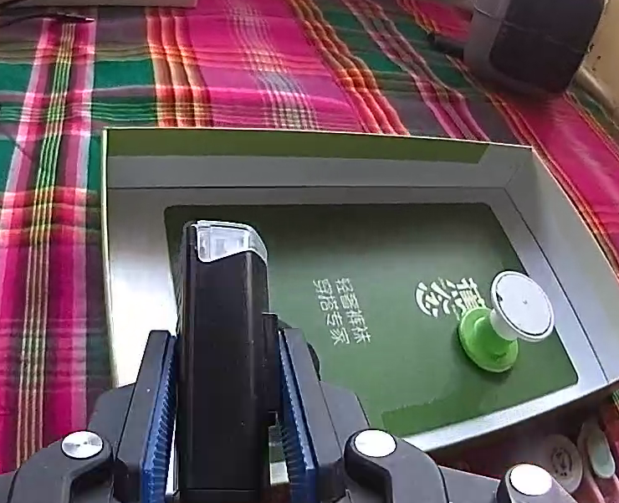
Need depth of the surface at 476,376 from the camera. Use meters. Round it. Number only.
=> 0.22
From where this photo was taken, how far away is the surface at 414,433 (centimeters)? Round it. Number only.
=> 19
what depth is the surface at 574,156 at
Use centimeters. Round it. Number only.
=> 40
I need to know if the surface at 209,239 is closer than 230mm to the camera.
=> yes
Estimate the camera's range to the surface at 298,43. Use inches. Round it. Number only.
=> 15
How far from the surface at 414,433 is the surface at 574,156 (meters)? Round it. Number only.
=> 0.32
